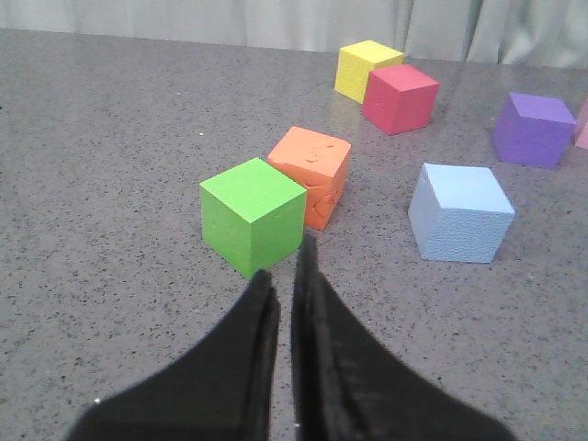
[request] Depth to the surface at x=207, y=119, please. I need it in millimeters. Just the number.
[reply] 542
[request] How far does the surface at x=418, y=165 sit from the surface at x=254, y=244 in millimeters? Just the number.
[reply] 247
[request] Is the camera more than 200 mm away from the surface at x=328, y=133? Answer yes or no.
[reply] yes
